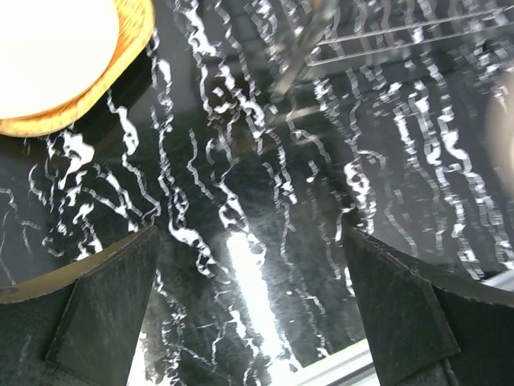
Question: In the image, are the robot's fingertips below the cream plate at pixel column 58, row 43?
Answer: Yes.

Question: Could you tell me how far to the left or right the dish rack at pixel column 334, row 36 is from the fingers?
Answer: Right 103 mm.

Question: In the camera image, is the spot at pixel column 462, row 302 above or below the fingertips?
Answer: Below.

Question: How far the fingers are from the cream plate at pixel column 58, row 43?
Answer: Approximately 284 mm.

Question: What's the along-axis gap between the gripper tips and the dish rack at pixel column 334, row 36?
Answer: Approximately 357 mm.

